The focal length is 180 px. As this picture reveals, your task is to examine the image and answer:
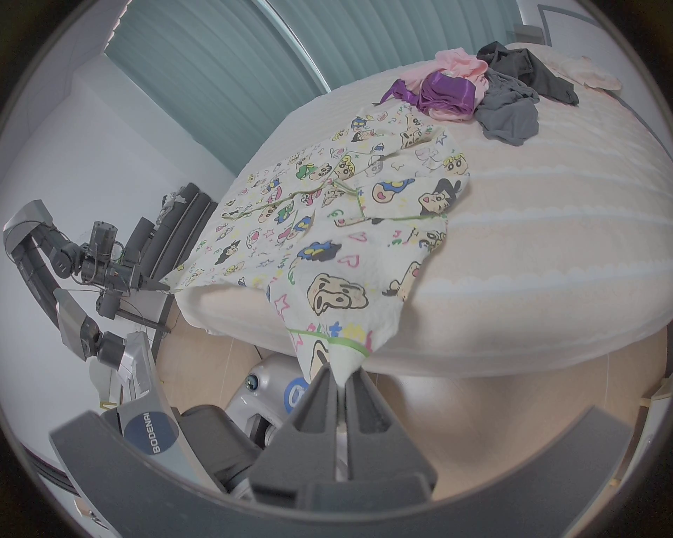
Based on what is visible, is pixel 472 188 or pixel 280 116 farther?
pixel 280 116

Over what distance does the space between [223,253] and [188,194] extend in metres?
1.967

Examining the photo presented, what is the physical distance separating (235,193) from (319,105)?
2.243 ft

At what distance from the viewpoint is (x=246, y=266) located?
0.285 meters

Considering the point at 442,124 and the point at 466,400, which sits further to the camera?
the point at 466,400

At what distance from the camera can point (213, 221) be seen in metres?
0.612

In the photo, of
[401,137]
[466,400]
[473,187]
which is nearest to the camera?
[473,187]

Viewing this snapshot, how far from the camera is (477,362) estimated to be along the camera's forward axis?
14.0cm

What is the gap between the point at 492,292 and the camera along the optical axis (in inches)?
5.11

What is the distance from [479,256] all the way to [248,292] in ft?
1.046

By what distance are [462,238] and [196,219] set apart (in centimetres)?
229.3

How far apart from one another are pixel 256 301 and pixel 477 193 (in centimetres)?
34.0

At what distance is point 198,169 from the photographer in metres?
1.638

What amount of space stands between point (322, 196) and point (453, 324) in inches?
10.17

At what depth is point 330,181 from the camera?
11.86 inches

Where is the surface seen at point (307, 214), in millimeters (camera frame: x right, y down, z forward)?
(-46, -89, 282)

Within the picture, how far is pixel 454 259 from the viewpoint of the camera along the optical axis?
0.158m

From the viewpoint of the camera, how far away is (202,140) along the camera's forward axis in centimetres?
157.7

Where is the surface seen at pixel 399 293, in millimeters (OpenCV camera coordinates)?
(50, 19, 139)

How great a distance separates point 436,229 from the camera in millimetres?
170

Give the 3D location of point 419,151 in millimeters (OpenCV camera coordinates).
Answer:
(128, -181, 234)

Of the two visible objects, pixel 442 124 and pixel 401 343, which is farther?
pixel 442 124

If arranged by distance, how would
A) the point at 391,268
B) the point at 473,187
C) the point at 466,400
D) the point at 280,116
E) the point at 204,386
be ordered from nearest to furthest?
the point at 391,268
the point at 473,187
the point at 466,400
the point at 204,386
the point at 280,116
